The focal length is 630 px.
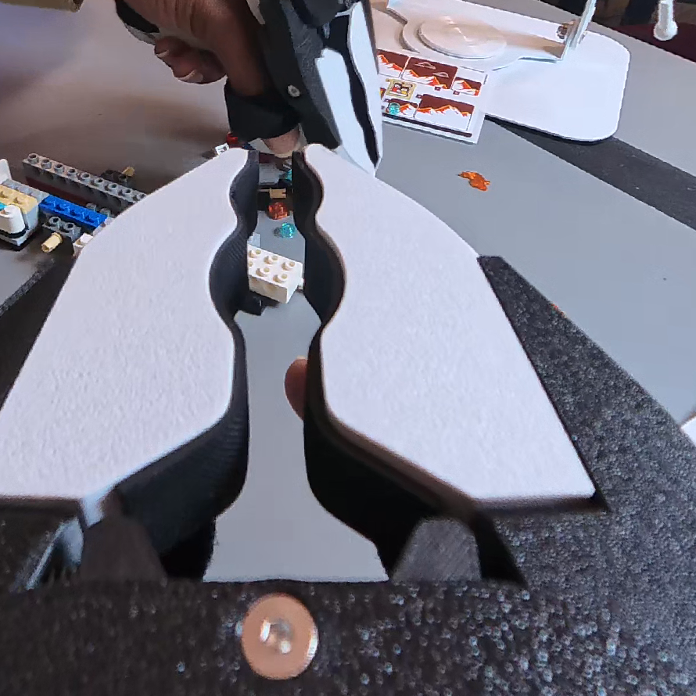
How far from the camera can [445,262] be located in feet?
0.32

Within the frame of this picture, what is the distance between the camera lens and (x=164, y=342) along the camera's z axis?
0.08 meters

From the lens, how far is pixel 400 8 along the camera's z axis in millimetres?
453

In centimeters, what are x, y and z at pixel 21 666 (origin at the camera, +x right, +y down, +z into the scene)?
(-2.5, 2.3, 5.3)

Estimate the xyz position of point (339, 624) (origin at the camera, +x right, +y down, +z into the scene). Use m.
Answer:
(-0.001, 0.021, 0.057)

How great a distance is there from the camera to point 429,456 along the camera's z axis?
73 mm

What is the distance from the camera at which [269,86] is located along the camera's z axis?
0.24m

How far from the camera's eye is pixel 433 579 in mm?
64

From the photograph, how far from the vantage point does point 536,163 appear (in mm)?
357

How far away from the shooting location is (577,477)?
0.241ft

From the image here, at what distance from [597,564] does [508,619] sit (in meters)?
0.01

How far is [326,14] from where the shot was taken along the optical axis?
0.23 metres

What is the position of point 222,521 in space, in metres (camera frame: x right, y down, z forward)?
(-0.041, 0.051, 0.215)
